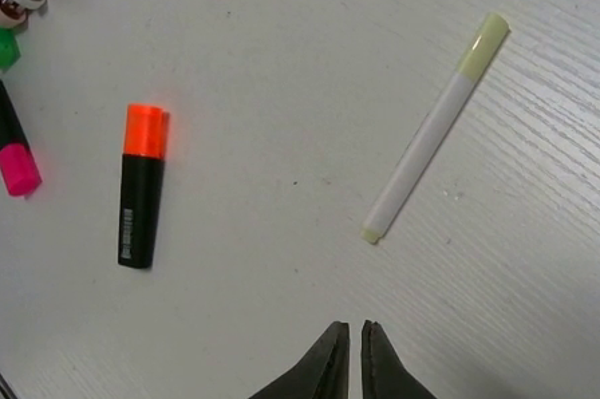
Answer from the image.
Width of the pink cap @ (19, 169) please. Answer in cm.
It's about 2.4 cm across.
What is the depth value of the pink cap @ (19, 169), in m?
Approximately 0.392 m.
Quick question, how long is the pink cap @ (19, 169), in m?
I'd guess 0.039 m.
